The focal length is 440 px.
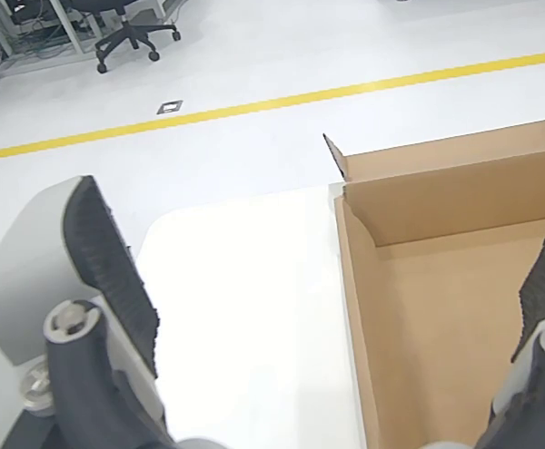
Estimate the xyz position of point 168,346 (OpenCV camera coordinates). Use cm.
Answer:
(-8.8, 10.5, 38.8)

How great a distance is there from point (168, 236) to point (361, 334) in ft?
0.947

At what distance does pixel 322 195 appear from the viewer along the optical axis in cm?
48.5

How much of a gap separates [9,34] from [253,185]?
10.416 ft

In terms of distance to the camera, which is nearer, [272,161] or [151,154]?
[272,161]

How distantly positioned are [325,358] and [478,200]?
0.190m

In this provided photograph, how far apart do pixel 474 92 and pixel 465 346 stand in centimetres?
179.8

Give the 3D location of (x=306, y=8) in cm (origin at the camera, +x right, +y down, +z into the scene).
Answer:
(23.6, -153.8, 298.5)

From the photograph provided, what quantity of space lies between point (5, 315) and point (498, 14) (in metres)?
2.834

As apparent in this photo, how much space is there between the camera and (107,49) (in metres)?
3.022

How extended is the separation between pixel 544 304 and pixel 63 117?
2843 millimetres

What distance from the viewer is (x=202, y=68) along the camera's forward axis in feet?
8.592

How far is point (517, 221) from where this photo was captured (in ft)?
1.217

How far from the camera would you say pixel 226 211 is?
497mm

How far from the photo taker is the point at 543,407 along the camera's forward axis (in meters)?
0.068

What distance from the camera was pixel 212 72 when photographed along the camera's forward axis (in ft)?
8.370

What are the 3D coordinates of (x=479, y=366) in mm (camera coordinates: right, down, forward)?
(144, 99, 293)

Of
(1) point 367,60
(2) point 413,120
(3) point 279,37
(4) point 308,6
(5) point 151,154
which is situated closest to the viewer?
(2) point 413,120

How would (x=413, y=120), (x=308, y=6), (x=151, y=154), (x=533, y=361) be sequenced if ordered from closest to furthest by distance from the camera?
(x=533, y=361), (x=413, y=120), (x=151, y=154), (x=308, y=6)

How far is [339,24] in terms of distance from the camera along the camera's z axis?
8.691 ft

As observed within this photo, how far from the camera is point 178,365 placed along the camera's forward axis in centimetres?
37.4

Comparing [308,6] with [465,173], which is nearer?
[465,173]

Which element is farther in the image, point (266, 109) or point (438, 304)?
point (266, 109)
